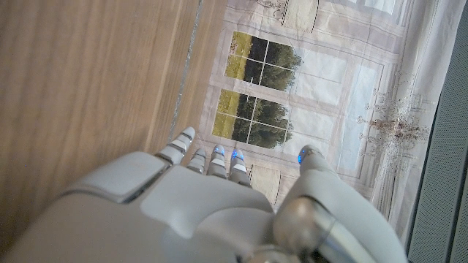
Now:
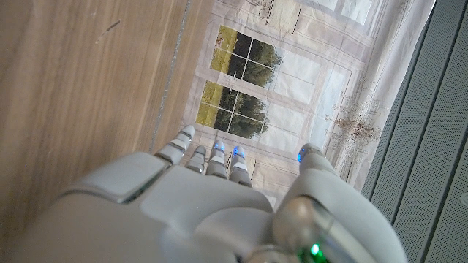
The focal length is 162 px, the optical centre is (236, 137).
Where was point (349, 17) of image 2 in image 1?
[374, 7]
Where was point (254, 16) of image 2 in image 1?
[269, 18]
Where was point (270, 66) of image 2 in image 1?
[290, 68]
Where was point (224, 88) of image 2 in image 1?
[241, 96]
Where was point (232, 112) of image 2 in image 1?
[251, 120]
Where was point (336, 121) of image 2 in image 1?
[372, 123]
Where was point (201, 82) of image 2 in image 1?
[216, 91]
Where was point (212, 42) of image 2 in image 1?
[226, 49]
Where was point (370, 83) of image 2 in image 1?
[408, 76]
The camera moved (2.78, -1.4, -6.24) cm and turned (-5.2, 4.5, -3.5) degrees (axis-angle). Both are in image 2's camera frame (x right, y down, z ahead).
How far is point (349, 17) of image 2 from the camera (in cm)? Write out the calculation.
Same point in image 1: (374, 7)
Lens distortion: small, but non-square pixels can throw off triangulation
Depth by eye ≈ 63.9 cm
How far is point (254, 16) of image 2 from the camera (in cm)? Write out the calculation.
Same point in image 1: (269, 18)
Lens distortion: small, but non-square pixels can throw off triangulation
Depth by eye ≈ 60.1 cm
